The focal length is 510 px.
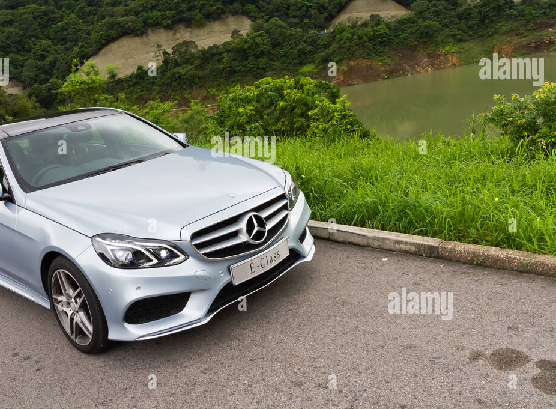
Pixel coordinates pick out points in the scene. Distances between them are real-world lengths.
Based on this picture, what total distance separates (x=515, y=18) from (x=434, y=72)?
1769cm

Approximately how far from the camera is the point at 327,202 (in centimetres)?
588

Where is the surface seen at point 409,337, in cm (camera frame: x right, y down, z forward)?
(83, 84, 339)

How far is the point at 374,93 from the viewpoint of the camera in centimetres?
5500

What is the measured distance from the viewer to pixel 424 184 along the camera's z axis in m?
5.65

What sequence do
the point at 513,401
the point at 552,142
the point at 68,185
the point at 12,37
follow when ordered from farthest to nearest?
the point at 12,37
the point at 552,142
the point at 68,185
the point at 513,401

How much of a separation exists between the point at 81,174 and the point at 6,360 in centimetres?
148

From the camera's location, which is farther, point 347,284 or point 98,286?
point 347,284

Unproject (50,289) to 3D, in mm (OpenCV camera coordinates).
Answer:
(-1613, 601, 3584)

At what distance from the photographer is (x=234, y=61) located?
229ft

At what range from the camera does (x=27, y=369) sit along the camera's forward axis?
342cm

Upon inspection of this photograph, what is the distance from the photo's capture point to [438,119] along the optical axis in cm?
2987

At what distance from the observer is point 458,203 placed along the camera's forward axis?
193 inches

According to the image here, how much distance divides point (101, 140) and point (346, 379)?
3.05m

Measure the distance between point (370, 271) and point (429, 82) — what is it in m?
57.0

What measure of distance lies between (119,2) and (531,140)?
79.9 m

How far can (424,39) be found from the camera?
241 feet

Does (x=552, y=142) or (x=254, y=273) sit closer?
(x=254, y=273)

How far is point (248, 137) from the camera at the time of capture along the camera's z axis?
36.3ft

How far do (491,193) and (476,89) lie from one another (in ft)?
132

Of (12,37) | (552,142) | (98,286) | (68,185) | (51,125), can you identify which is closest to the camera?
(98,286)

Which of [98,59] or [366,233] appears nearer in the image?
[366,233]

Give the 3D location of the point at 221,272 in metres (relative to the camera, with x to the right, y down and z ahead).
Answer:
(-0.37, 0.44, 3.35)
